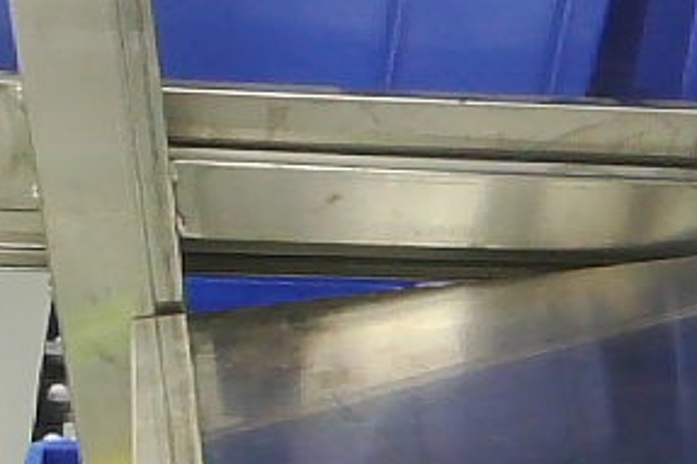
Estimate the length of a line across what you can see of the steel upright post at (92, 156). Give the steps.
Actual size ≈ 5.9 cm
Edges: (38, 164), (165, 146)
Size in the image = √((165 − 38)² + (164 − 146)²) = 128 px
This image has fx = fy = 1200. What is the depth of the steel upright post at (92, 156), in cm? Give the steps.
Depth = focal length × actual size ÷ size in the image = 1200 × 5.9 ÷ 128 = 55.3 cm
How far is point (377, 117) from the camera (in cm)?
60.9
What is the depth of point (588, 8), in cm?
69.2
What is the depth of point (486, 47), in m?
0.692
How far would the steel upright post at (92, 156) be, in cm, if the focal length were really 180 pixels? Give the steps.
Depth = focal length × actual size ÷ size in the image = 180 × 5.9 ÷ 128 = 8.3 cm
